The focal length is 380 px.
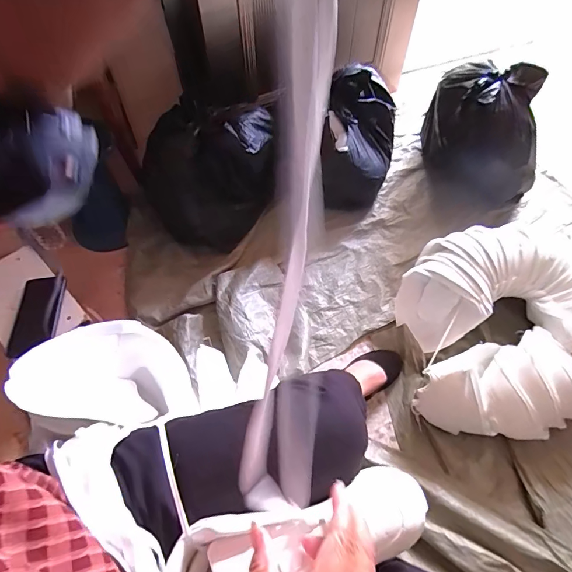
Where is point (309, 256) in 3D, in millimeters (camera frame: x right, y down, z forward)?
(65, -83, 1053)

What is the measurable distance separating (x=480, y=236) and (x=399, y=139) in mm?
615

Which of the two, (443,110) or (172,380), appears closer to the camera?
(172,380)

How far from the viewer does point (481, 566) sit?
674 mm

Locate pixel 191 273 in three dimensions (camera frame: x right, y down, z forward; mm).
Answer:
(-251, -33, 995)

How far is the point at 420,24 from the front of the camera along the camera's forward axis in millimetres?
1419

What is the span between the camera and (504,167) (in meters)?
1.05

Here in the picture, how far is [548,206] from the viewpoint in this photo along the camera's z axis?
1209mm

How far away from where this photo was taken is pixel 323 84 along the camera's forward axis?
5.97 inches

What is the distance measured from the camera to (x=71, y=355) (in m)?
0.48

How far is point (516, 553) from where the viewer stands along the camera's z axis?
2.225 ft

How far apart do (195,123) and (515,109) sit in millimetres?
840

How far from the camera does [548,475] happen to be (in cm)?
77.2

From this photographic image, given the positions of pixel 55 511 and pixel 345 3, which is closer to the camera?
pixel 55 511

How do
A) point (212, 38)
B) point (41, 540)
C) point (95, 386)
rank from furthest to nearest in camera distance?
1. point (212, 38)
2. point (95, 386)
3. point (41, 540)

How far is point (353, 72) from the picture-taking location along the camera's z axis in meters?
1.06

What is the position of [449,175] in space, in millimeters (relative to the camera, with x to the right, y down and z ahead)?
(497, -335, 1145)

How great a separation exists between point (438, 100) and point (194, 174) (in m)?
0.78

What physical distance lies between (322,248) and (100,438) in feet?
2.64

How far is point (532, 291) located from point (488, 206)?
35.4cm

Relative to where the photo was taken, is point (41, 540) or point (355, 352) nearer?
point (41, 540)

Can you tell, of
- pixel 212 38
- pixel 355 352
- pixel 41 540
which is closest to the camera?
pixel 41 540

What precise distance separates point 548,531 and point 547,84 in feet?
5.92
